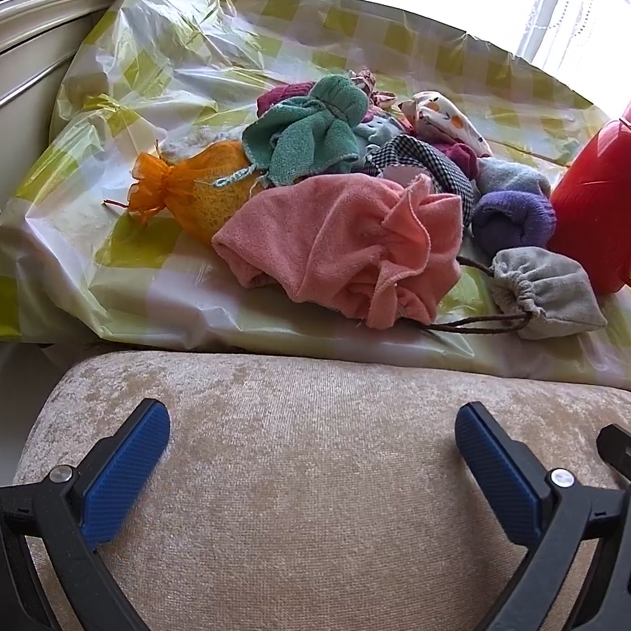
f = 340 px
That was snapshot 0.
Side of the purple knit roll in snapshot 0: right.
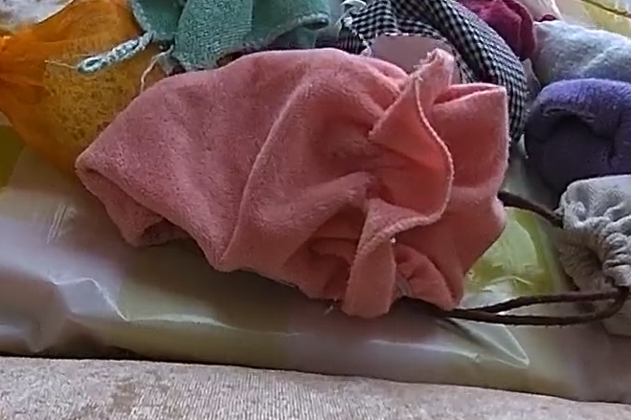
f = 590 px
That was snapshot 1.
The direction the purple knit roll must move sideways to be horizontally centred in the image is left.
